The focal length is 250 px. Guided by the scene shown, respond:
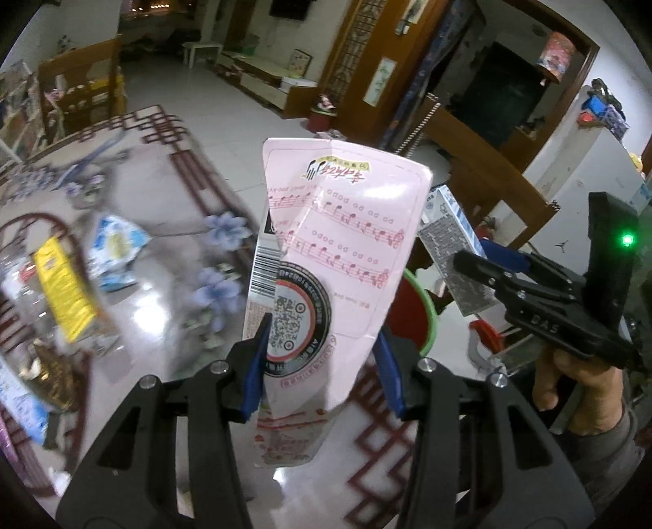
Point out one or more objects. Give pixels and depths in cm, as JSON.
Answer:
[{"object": "pink carton", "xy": [338, 252], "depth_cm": 9.5}]

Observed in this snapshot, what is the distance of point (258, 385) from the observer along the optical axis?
0.08 m

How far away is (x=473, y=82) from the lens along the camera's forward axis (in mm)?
2603

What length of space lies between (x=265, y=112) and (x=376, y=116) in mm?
1139

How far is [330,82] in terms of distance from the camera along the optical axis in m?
2.07

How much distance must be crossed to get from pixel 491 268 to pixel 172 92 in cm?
336.1

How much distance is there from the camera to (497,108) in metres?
2.56

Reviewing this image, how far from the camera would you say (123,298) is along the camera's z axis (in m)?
0.21

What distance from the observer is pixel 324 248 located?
9.6cm

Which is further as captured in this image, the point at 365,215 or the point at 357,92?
the point at 357,92

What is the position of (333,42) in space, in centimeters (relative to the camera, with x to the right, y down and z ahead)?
(9.2, -205.8, 178.1)

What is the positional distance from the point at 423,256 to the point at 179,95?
9.964ft

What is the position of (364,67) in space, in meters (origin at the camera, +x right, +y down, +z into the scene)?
(0.365, -1.694, 1.775)

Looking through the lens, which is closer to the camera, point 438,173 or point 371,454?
point 371,454

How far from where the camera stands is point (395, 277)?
94 millimetres

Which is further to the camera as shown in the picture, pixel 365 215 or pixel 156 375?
pixel 156 375

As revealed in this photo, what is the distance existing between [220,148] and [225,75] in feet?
6.64

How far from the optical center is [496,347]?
1.15 m
